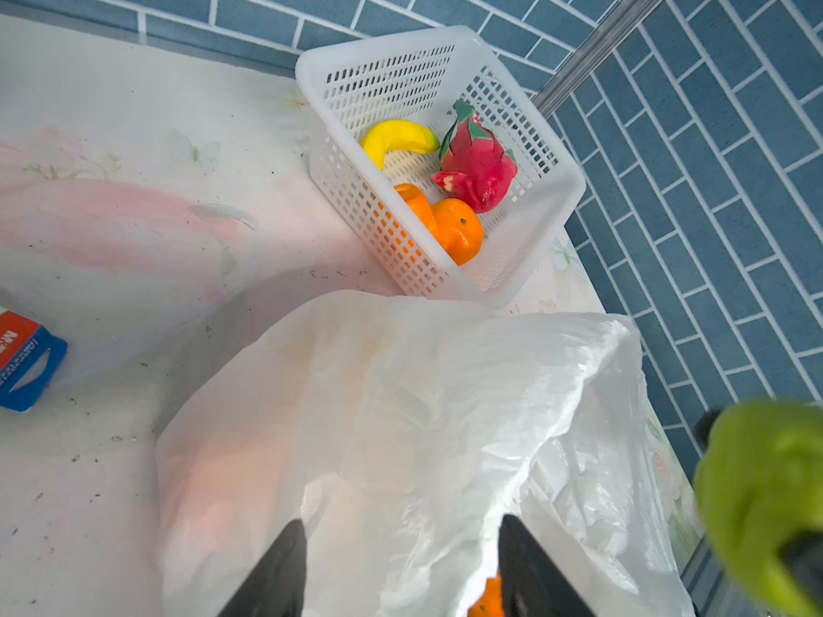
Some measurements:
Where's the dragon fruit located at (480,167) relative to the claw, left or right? right
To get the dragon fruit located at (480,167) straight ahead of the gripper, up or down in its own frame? up
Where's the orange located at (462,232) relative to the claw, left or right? right
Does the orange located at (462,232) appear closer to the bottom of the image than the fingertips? No
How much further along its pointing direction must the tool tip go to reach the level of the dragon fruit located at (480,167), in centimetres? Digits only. 39.2
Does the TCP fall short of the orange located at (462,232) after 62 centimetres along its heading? No
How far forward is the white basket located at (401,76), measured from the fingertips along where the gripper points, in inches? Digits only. 16.8
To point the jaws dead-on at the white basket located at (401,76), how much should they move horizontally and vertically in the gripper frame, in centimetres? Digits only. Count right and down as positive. -0.2, -13.3
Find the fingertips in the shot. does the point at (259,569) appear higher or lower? Lower
